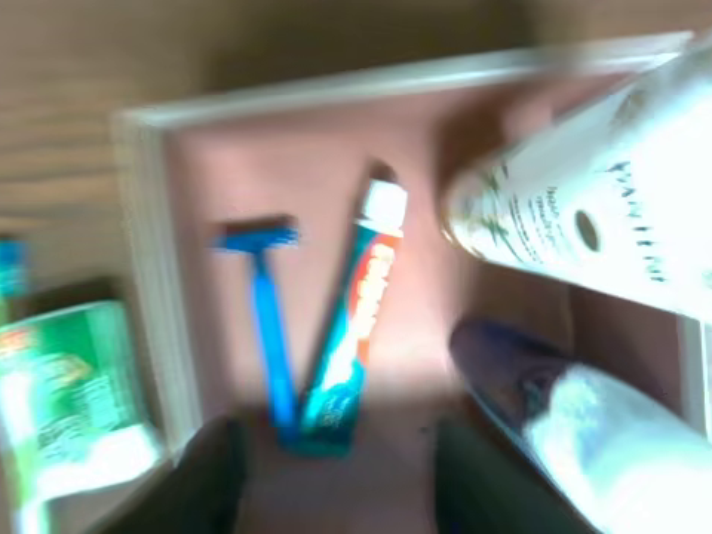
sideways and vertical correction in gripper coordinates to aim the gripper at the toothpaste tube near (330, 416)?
3 millimetres to the right; 113 millimetres down
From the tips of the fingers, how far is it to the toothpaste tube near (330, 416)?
170 millimetres
